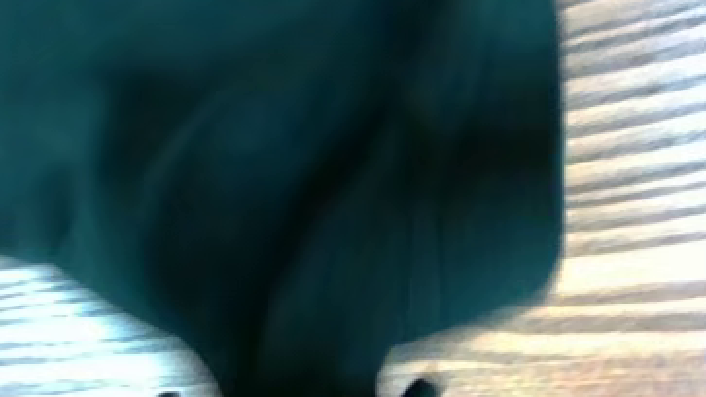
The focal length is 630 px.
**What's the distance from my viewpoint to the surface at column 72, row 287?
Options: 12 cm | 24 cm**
24 cm

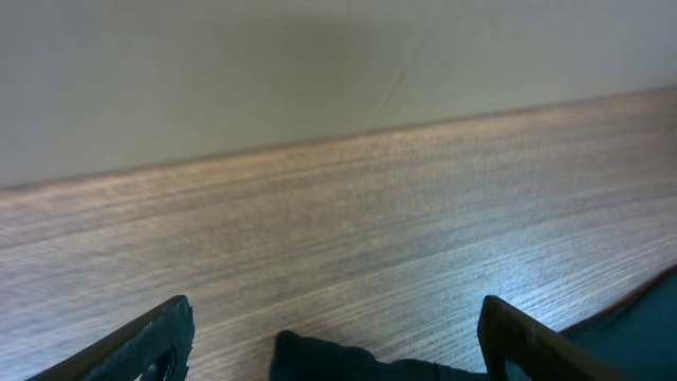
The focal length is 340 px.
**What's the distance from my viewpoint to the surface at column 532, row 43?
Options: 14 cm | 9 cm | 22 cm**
22 cm

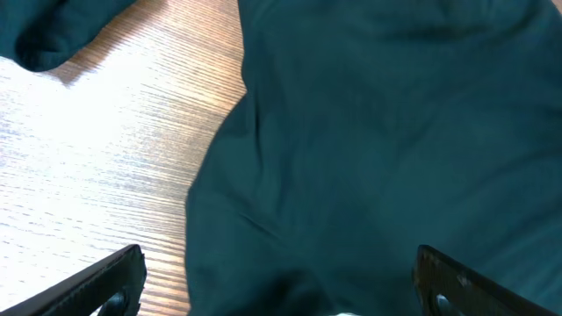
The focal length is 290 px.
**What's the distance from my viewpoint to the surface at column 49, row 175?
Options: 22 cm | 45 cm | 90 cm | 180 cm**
22 cm

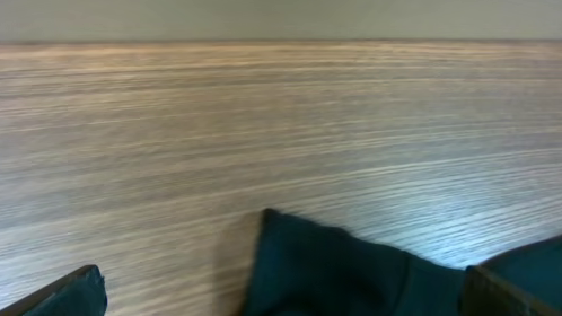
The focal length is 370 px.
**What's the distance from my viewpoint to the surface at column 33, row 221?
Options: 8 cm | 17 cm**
17 cm

